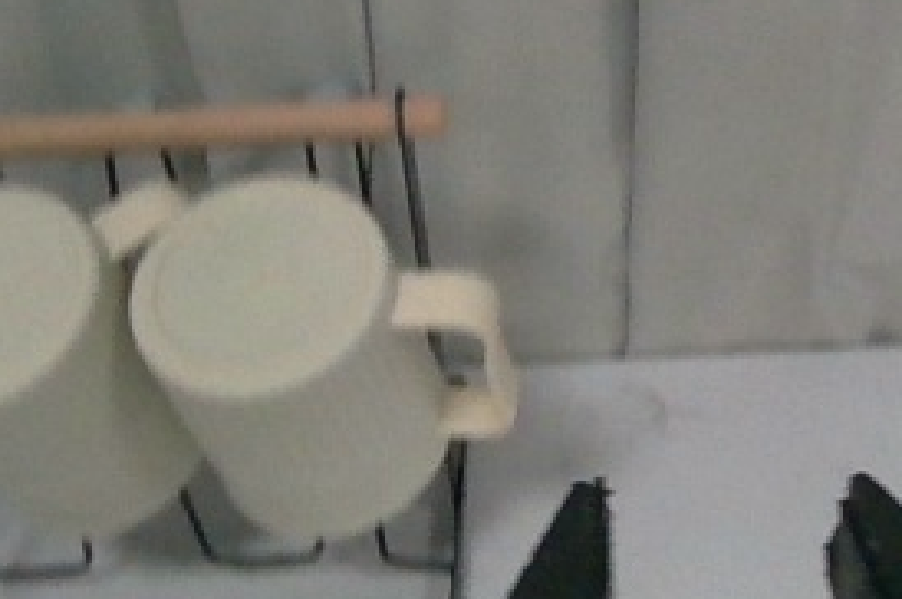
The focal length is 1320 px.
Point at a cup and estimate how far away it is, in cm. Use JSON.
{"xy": [278, 324], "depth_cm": 36.1}
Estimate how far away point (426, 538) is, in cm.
48.9
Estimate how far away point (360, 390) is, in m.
0.370
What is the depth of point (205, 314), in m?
0.363
